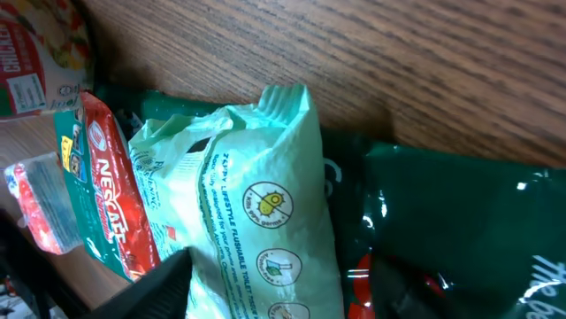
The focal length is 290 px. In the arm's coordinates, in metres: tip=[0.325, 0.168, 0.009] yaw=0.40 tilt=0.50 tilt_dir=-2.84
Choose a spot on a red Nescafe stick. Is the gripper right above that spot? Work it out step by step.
Red Nescafe stick: pixel (111, 204)
Where the gripper would land: (279, 263)
Gap right in the picture ≈ -0.103 m
Gap up in the picture ≈ -0.010 m (measured in the arm's xy plane; from this camera angle, the point appears above the landing spot)
Picture right, in the arm's axes = (cos(yaw), sin(yaw)) = (cos(0.40), sin(0.40)) = (0.921, 0.389)
Picture up, in the arm's axes = (-sin(yaw), cos(yaw)) = (-0.389, 0.921)
Move = gap right × picture right + gap up × picture up = -0.103 × (0.921, 0.389) + (-0.010) × (-0.389, 0.921) = (-0.091, -0.049) m
Target = tip + move = (0.325, 0.168) + (-0.091, -0.049) = (0.234, 0.119) m
Length of the move = √((-0.091)² + (-0.049)²) = 0.103 m
Lined up (within 0.02 m)? 0.103 ≥ 0.02, so no
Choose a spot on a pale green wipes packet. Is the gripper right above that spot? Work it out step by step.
Pale green wipes packet: pixel (256, 221)
Where the gripper would land: (279, 263)
Gap right in the picture ≈ 0.001 m
Gap up in the picture ≈ 0.026 m
Picture right, in the arm's axes = (cos(yaw), sin(yaw)) = (cos(0.40), sin(0.40)) = (0.921, 0.389)
Picture up, in the arm's axes = (-sin(yaw), cos(yaw)) = (-0.389, 0.921)
Move = gap right × picture right + gap up × picture up = 0.001 × (0.921, 0.389) + 0.026 × (-0.389, 0.921) = (-0.009, 0.024) m
Target = tip + move = (0.325, 0.168) + (-0.009, 0.024) = (0.316, 0.192) m
Length of the move = √((-0.009)² + 0.024²) = 0.026 m
Lined up (within 0.02 m)? 0.026 ≥ 0.02, so no
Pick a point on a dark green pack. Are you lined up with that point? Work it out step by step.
Dark green pack: pixel (460, 221)
Where the gripper would land: (279, 263)
Gap right in the picture ≈ 0.047 m
Gap up in the picture ≈ 0.024 m
Picture right, in the arm's axes = (cos(yaw), sin(yaw)) = (cos(0.40), sin(0.40)) = (0.921, 0.389)
Picture up, in the arm's axes = (-sin(yaw), cos(yaw)) = (-0.389, 0.921)
Move = gap right × picture right + gap up × picture up = 0.047 × (0.921, 0.389) + 0.024 × (-0.389, 0.921) = (0.034, 0.040) m
Target = tip + move = (0.325, 0.168) + (0.034, 0.040) = (0.359, 0.208) m
Length of the move = √(0.034² + 0.040²) = 0.052 m
Lined up (within 0.02 m)? 0.052 ≥ 0.02, so no
